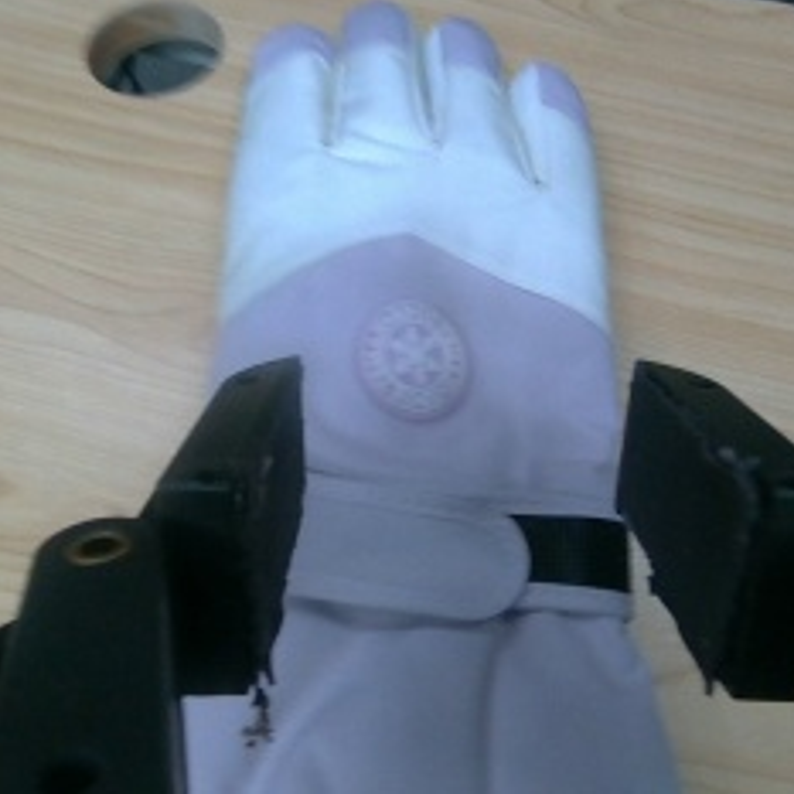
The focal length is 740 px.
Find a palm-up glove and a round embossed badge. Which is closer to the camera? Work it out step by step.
Palm-up glove: at (465, 686), depth ≈ 14.9 cm
Round embossed badge: at (414, 369), depth ≈ 17.4 cm
Comparison: 14.9 < 17.4
Closer: palm-up glove
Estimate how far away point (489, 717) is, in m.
0.148
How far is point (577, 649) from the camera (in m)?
0.154
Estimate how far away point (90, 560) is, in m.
0.067
